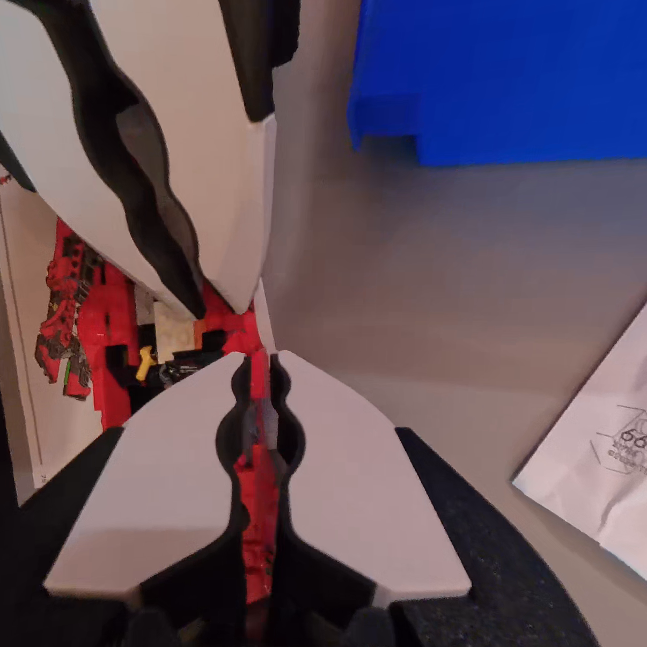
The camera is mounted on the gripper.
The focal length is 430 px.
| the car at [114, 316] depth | 155 millimeters. |
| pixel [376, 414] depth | 99 millimeters. |
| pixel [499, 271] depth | 160 millimeters. |
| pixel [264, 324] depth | 152 millimeters. |
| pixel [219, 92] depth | 97 millimeters. |
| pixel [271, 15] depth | 93 millimeters. |
